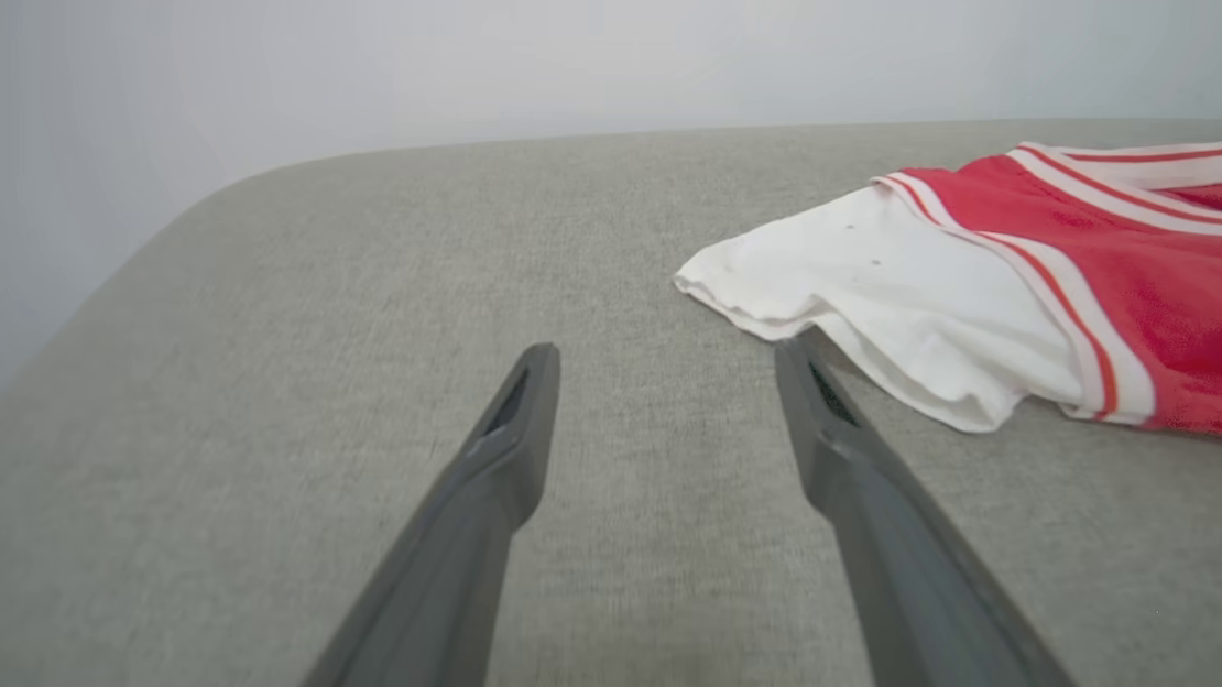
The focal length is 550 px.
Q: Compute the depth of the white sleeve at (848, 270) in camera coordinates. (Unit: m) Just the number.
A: 0.222
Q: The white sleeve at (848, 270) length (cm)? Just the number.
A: 13.4
